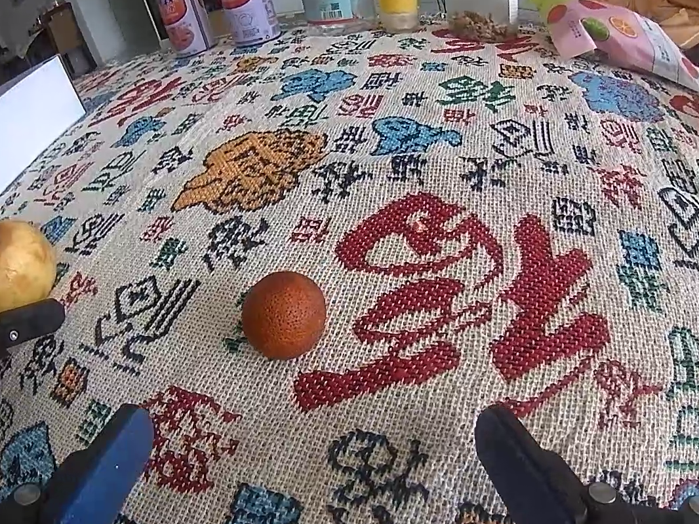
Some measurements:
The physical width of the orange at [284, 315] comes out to 3.1 cm.
